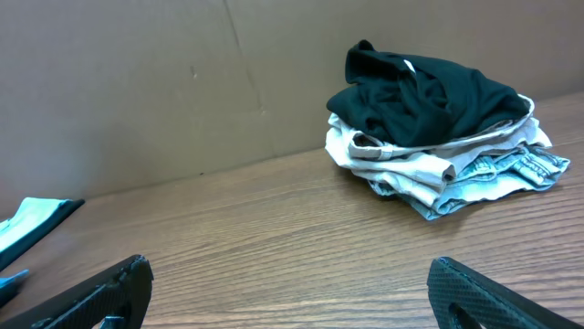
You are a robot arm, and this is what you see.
In the left-right direction, the black garment @ (x=424, y=108) is displaced from the claw by 15.6 cm to the right.
Straight-line range from the fingertips to the light-blue garment @ (x=527, y=169): 37.9 cm.
The black garment @ (x=424, y=108) lies ahead of the gripper tips, along the gripper axis, by 26.8 cm.
